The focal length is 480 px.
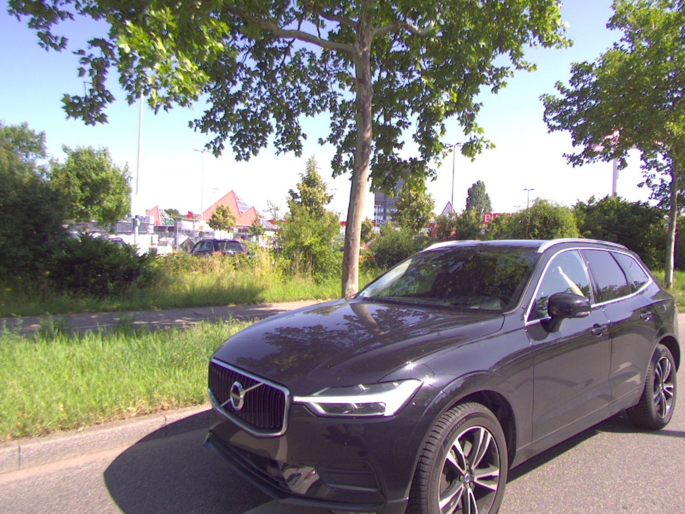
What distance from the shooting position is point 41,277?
11614 millimetres

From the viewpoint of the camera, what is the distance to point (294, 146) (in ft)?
31.3

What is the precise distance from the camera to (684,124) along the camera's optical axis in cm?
1432

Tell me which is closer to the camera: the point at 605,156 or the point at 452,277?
the point at 452,277

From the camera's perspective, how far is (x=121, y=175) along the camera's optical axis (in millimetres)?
32610

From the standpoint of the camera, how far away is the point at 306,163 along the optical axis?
1018 inches

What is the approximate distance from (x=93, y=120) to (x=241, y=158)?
4499mm

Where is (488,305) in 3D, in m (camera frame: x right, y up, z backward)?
(1.35, -0.43, -4.42)

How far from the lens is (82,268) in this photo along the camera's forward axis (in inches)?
464

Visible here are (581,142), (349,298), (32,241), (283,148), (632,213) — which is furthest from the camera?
(632,213)

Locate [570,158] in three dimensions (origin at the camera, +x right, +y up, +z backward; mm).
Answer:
(8467, 3516, -17778)

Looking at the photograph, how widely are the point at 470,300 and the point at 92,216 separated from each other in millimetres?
31966

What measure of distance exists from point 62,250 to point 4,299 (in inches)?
89.1

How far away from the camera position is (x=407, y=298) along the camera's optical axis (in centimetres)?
384

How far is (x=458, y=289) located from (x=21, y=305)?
9579 mm

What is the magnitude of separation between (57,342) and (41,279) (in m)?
5.97

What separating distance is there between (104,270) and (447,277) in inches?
399

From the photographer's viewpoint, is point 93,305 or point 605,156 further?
point 605,156

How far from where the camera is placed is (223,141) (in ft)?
29.8

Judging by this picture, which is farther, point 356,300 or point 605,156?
point 605,156

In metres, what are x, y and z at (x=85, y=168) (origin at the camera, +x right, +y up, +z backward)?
(-16.01, 5.27, -30.32)

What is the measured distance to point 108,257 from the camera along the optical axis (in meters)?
12.2

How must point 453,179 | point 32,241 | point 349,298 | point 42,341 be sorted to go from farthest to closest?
point 453,179 → point 32,241 → point 42,341 → point 349,298
